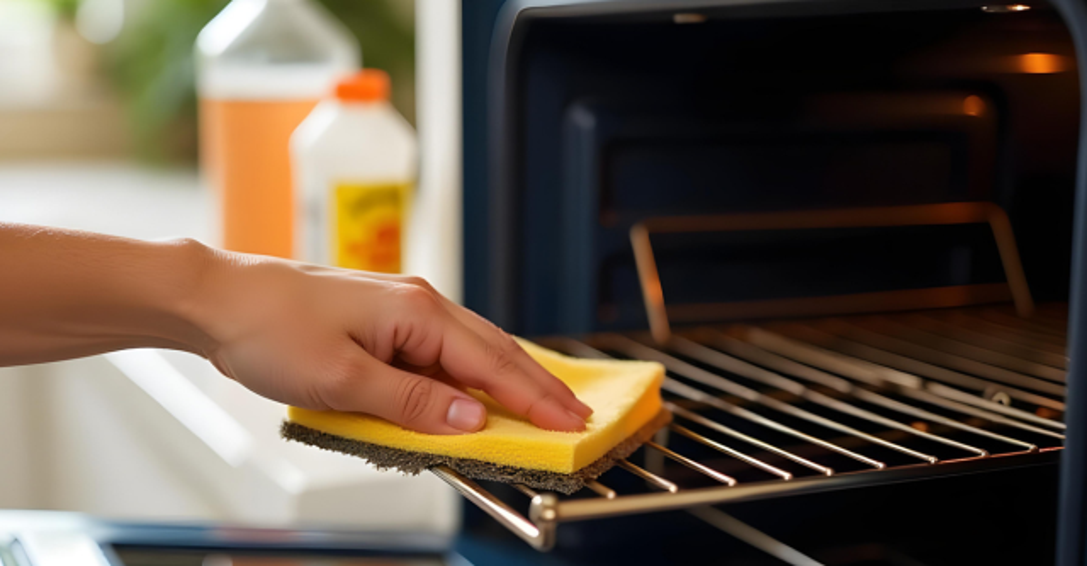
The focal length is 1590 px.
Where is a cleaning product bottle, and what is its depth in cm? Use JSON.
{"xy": [355, 177], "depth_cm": 101.0}
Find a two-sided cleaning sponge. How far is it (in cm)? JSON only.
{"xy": [510, 430], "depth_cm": 62.1}
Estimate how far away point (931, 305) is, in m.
0.906
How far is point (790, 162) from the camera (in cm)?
87.3
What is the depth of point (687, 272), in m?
0.881
